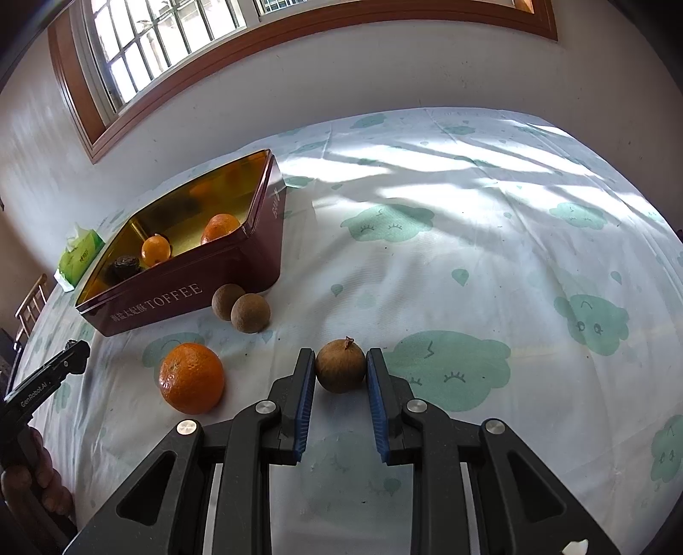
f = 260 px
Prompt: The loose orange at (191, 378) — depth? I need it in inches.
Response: 4.5 inches.

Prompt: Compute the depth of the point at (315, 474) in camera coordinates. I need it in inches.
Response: 3.8 inches.

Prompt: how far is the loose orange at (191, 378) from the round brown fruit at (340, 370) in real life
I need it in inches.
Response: 3.0 inches.

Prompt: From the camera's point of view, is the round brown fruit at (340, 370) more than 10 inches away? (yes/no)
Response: No.

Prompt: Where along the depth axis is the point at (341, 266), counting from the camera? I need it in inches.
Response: 7.0 inches.

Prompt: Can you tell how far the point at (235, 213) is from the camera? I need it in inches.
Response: 10.8 inches.

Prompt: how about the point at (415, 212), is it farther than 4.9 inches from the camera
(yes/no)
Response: Yes.

